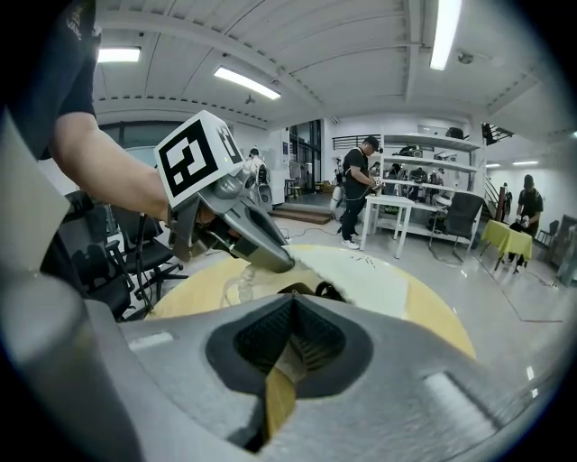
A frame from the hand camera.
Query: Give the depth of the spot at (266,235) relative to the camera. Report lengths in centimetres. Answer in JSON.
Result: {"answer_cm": 16.5}
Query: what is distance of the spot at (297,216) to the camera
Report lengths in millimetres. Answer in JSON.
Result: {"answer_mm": 3474}
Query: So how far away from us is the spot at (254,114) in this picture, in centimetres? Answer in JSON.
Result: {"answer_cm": 316.2}
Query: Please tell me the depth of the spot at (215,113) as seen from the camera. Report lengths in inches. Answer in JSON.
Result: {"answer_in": 100.3}
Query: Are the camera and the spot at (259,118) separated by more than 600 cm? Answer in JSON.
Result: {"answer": false}
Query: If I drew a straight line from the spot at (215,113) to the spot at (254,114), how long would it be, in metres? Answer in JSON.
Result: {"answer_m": 1.103}
